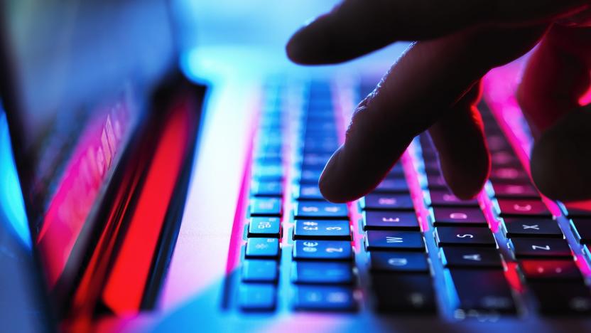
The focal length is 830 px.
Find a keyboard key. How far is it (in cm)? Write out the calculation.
Pixel: (540, 247)
Endpoints: (509, 246), (570, 249)
Size in the image = √((570 − 509)² + (249 − 246)²) = 61 px
True size ≈ 1.5 cm
Depth = focal length × true size ÷ size in the image = 830 × 1.5 ÷ 61 = 20.4 cm
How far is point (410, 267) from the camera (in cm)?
19.8
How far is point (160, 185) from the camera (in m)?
0.242
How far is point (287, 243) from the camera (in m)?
0.209
